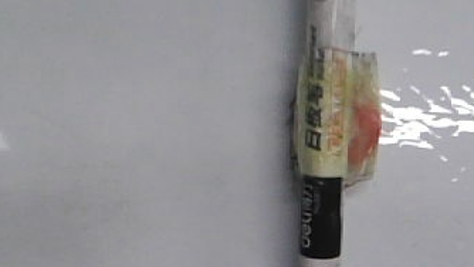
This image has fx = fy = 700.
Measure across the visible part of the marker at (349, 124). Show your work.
Physical span ≈ 3.1 cm
Edges: (293, 124), (381, 124)
Span in pixels = 381 - 293 = 88 px
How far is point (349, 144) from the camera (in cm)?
22.6
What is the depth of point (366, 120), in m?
0.231
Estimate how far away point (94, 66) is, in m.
0.236
